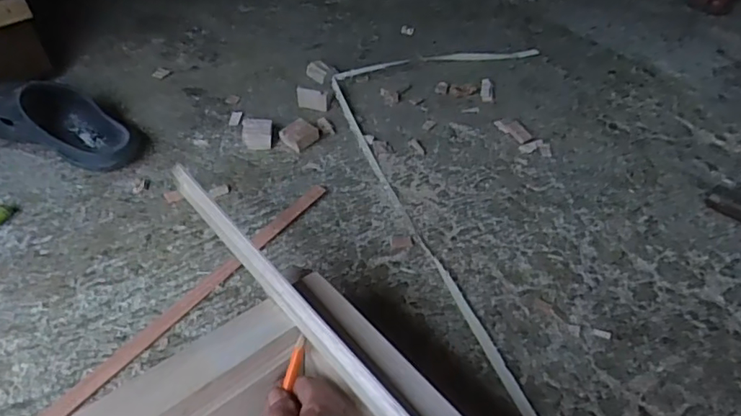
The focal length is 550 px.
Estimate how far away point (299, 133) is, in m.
0.87
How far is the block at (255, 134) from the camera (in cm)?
87.7
